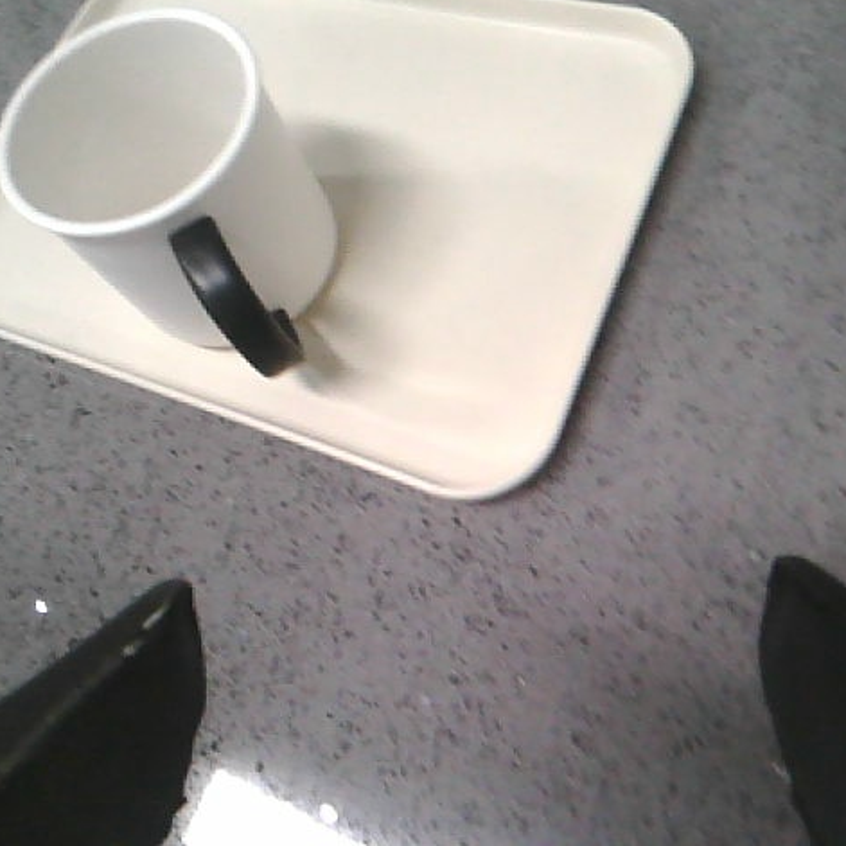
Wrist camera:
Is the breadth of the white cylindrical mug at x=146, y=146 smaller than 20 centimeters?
yes

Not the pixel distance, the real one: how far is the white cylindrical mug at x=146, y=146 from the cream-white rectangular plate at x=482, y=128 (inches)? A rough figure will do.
Roughly 5 inches in a straight line.

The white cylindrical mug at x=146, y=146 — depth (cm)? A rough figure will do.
It's roughly 34 centimeters from the lens.

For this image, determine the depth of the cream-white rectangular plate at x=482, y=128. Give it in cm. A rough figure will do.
It's roughly 38 centimeters from the lens.

